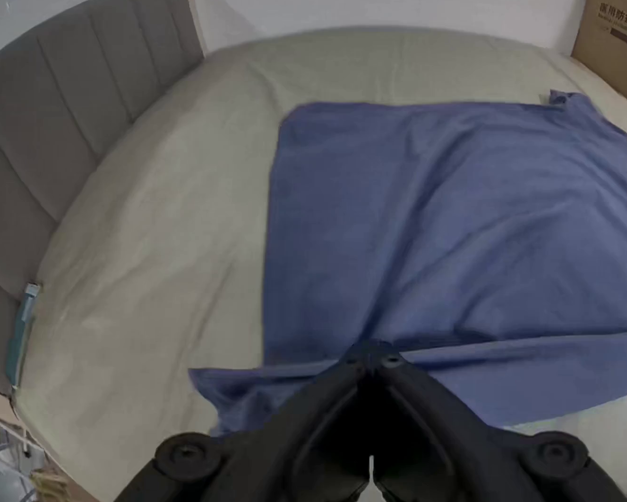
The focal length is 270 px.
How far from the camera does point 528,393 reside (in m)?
0.111

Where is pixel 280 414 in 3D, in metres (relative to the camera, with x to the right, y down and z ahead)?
(-0.011, 0.046, 0.068)

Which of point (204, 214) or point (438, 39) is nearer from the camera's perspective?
point (204, 214)

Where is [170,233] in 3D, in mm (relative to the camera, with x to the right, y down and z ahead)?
(-156, -17, 269)

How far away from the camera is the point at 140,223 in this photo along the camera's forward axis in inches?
11.46

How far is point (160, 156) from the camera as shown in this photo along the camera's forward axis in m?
0.372

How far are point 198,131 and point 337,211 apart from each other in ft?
0.999

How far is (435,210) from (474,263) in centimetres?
5.8

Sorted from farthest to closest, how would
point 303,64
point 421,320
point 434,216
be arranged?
point 303,64 > point 434,216 > point 421,320

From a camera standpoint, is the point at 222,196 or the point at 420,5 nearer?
the point at 222,196

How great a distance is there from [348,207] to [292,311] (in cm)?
10.2

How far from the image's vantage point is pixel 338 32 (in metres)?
0.660

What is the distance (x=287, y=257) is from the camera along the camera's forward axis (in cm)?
22.0

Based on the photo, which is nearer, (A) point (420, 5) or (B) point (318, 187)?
(B) point (318, 187)

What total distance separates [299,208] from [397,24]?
0.900m

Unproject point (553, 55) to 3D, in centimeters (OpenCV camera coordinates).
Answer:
(82.5, -71.8, 51.1)

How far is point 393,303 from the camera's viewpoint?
17.4cm

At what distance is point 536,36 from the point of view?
54.5cm

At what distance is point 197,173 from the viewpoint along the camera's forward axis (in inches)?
12.56

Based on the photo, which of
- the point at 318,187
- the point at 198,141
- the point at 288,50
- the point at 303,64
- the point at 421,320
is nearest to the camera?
the point at 421,320

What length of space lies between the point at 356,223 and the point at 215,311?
0.136 metres

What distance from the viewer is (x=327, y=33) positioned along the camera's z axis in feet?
2.199

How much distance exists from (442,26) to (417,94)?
0.671 meters
